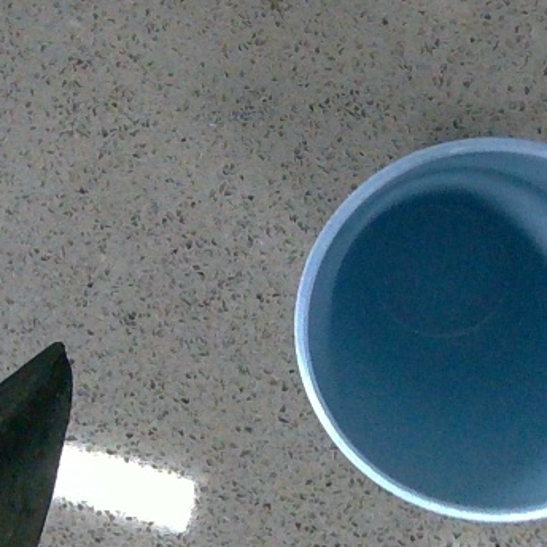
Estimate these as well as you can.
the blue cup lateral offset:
Right: 0.06 m
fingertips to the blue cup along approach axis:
0.11 m
